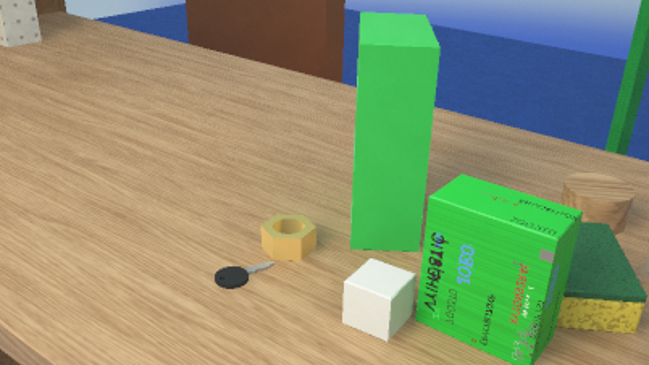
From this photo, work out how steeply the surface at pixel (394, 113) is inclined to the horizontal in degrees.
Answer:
roughly 90 degrees
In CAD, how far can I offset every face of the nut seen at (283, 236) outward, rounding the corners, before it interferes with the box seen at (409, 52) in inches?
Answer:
roughly 1.1 inches
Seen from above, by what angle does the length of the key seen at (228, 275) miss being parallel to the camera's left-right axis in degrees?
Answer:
roughly 52 degrees
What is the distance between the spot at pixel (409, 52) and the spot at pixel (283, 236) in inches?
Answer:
roughly 6.6 inches
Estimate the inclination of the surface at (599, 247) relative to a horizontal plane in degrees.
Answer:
roughly 0 degrees
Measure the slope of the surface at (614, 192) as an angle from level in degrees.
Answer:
roughly 1 degree
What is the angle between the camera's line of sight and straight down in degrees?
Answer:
roughly 64 degrees
